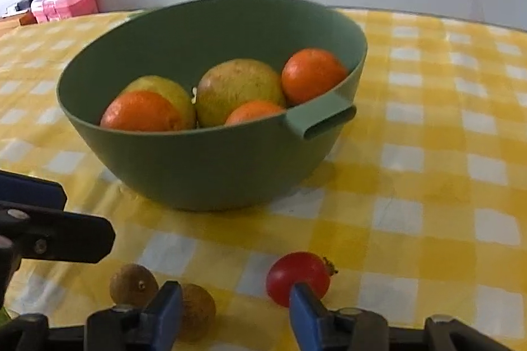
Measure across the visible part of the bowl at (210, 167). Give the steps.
Actual size: about 15.0 cm
Opposite edges: (73, 126), (359, 82)
Size in the image = sqrt((359 - 73)^2 + (126 - 82)^2) = 289 px
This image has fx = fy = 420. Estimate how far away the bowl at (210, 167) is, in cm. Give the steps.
Distance = focal length * actual size / size in the image = 420 * 15.0 / 289 = 21.8 cm
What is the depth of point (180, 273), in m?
0.228
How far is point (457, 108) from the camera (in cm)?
30.5
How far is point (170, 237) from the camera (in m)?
0.247
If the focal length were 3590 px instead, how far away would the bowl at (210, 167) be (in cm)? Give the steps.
Distance = focal length * actual size / size in the image = 3590 * 15.0 / 289 = 186.3 cm
